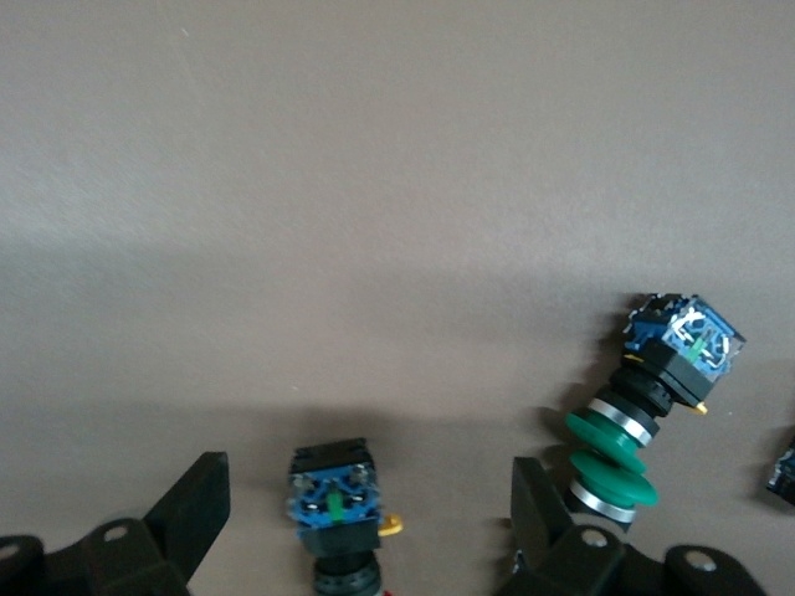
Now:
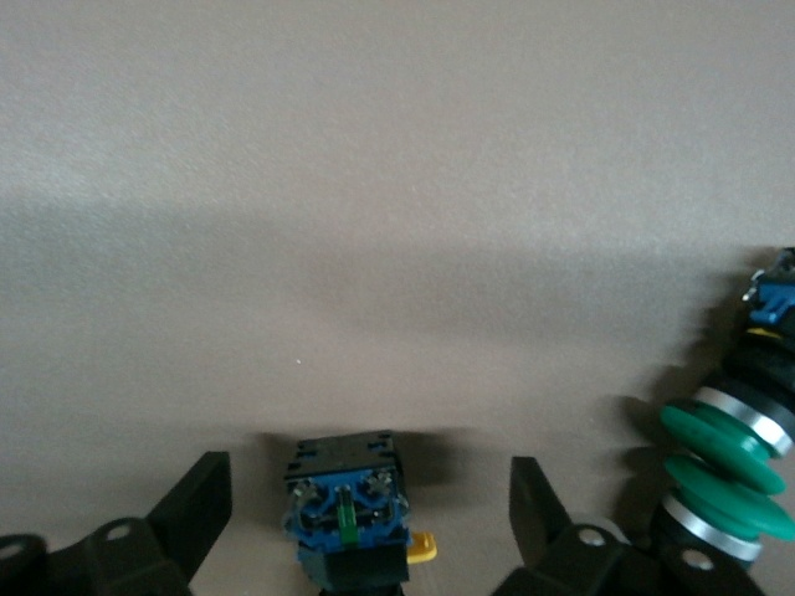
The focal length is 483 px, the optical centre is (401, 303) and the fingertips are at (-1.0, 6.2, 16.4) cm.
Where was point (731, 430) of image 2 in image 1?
[609, 429]
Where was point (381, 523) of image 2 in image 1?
[359, 505]
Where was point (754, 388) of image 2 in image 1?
[625, 398]
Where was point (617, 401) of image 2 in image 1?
[536, 410]
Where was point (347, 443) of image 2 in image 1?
[333, 448]
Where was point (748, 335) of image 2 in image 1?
[624, 359]
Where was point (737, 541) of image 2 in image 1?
[618, 509]
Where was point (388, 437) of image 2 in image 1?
[364, 441]
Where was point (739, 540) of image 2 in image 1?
[620, 508]
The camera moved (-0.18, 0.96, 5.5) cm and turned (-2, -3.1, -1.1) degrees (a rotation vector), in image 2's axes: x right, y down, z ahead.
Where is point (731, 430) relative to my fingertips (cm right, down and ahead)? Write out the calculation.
In image 1: (609, 429)
Lens distortion: small
With the camera's turn undone = (609, 429) rotated by (2, 3.1, 1.1) degrees = (636, 418)
Disparity in x = 636 - 731 = -95 px
Pixels from centre = 636 - 401 = 235 px
Depth = (focal length * move right - pixels from centre * move ahead) / disparity = (483 * (-0.18) - 235 * 5.5) / (-95) = (-86.94 - 1292.5) / (-95) = -1379.44 / (-95) = 14.5 cm
Right of the camera = (x - centre x) * depth / focal length = (731 - 401) * 14.5 / 483 = 9.9 cm
Down from the camera = (y - centre y) * depth / focal length = (430 - 303) * 14.5 / 483 = 3.8 cm
Offset = (right, down, depth) - fingertips = (9.9, 3.8, 14.5) - (-1.0, 6.2, 16.4) = (10.9, -2.4, -1.9) cm
Between the fingers? no
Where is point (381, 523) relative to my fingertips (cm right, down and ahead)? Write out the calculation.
In image 1: (359, 505)
Lens distortion: small
With the camera's turn undone = (359, 505) rotated by (2, 3.1, 1.1) degrees = (382, 484)
Disparity in y = 484 - 523 = -39 px
Pixels from centre = 484 - 303 = 181 px
Depth = (focal length * move down - pixels from centre * move ahead) / disparity = (483 * 0.96 - 181 * 5.5) / (-39) = (463.68 - 995.5) / (-39) = -531.82 / (-39) = 13.6 cm
Right of the camera = (x - centre x) * depth / focal length = (381 - 401) * 13.6 / 483 = -0.6 cm
Down from the camera = (y - centre y) * depth / focal length = (523 - 303) * 13.6 / 483 = 6.2 cm
Offset = (right, down, depth) - fingertips = (-0.6, 6.2, 13.6) - (-1.0, 6.2, 16.4) = (0.4, 0.0, -2.8) cm
Between the fingers? maybe
